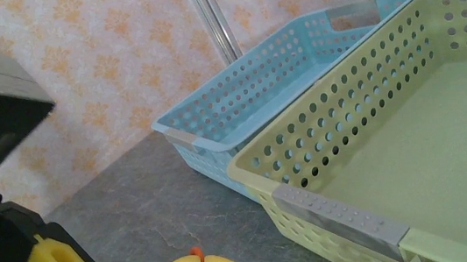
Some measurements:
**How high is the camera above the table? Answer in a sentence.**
It's 20.5 centimeters up.

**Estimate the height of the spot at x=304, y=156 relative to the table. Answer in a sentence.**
It's 3.6 centimeters up.

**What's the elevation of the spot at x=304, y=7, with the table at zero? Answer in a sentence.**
It's 7.9 centimeters up.

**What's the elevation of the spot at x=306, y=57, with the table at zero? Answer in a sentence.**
Its height is 2.1 centimeters.

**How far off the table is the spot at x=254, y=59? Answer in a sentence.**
Its height is 7.0 centimeters.

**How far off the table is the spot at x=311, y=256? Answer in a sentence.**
Its height is 0.0 centimeters.

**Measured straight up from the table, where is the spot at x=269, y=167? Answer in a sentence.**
It's 5.8 centimeters up.

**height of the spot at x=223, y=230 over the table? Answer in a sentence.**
Its height is 0.0 centimeters.

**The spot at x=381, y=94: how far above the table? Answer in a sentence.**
It's 3.0 centimeters up.

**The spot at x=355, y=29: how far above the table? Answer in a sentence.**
It's 5.0 centimeters up.

